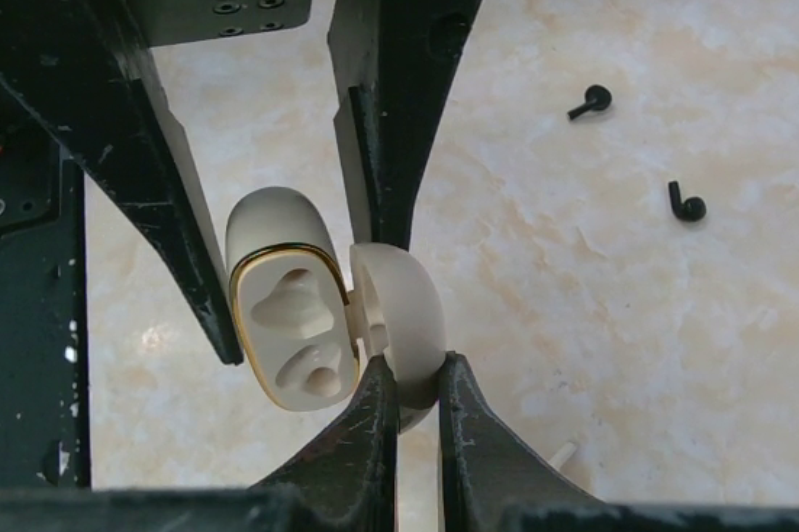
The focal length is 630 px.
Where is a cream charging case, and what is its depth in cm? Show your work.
Location: (302, 321)
Edge pixels: (230, 298), (438, 301)
Size in pixels = sqrt((438 - 230)^2 + (301 - 298)^2) = 208 px
Physical size ≈ 4.0 cm
Distance = focal length * physical size / size in pixels = 630 * 4.0 / 208 = 12.1 cm
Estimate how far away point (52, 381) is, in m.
0.36
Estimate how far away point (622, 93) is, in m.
0.42
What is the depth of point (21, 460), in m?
0.35
